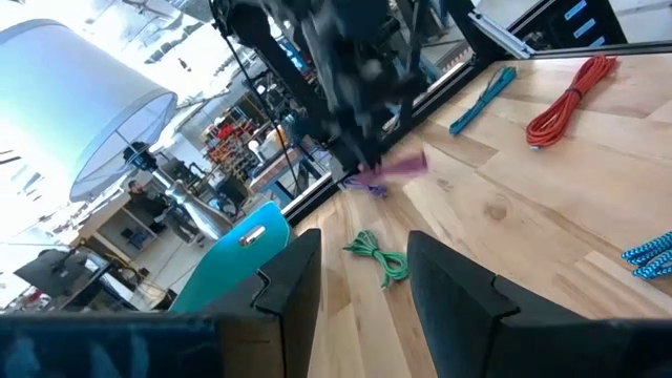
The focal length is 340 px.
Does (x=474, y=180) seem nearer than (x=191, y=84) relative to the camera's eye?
Yes

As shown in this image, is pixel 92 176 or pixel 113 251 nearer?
pixel 92 176

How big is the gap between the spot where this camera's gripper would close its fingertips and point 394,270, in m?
0.310

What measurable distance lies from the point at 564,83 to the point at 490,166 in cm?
16.5

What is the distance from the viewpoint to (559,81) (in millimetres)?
480

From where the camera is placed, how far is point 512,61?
0.653 metres

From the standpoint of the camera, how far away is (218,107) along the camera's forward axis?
466.3 cm

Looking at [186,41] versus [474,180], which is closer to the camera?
[474,180]

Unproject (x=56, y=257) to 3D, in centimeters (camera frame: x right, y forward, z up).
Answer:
(-297.4, 354.3, -69.3)

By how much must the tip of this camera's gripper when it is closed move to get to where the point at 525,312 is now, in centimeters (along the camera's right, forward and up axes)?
(2.3, -5.0, -0.2)

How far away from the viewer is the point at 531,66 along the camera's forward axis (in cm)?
57.6

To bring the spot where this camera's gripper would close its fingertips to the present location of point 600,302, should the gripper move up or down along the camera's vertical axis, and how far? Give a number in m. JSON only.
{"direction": "down", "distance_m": 0.057}

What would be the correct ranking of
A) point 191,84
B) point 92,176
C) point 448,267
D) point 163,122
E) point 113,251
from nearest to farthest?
point 448,267
point 92,176
point 163,122
point 113,251
point 191,84

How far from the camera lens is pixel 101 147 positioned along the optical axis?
512mm

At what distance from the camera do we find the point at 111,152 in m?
0.564

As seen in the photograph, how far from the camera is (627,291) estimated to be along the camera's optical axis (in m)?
0.223

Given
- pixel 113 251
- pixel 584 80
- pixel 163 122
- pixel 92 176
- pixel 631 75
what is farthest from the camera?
pixel 113 251

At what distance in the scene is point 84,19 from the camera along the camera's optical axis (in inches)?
165.63

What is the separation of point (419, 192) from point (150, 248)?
4.904m

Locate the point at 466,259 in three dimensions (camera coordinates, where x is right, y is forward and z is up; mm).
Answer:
(32, 84, -17)

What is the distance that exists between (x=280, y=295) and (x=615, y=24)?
944 millimetres

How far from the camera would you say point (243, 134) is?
186.95 inches

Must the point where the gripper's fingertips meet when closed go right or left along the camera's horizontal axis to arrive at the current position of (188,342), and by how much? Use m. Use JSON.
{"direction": "left", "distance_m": 0.025}

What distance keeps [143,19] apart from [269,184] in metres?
3.858

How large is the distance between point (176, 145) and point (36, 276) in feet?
7.024

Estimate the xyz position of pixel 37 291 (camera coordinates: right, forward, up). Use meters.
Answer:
(-3.026, 3.381, -0.999)

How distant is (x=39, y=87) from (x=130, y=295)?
14.044 feet
